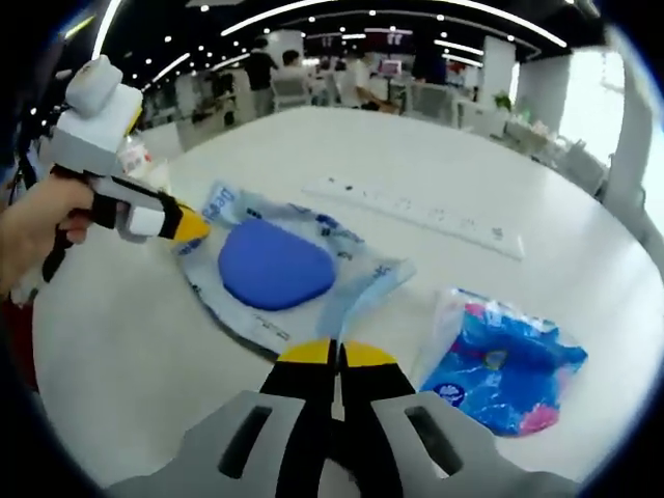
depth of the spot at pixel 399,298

158 mm

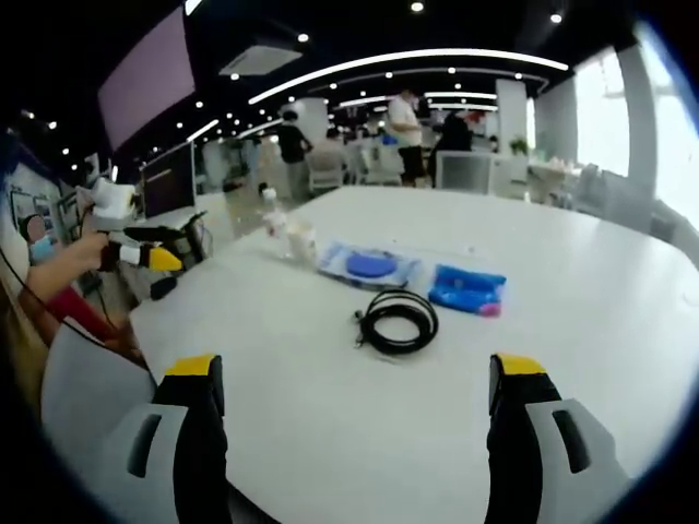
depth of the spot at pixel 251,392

245 mm

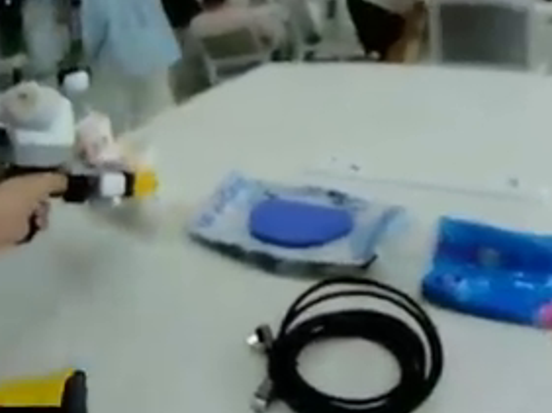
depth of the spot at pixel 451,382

227 mm

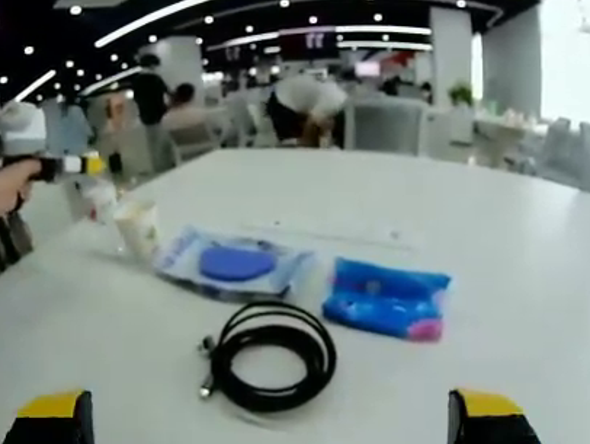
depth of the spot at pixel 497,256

395 mm

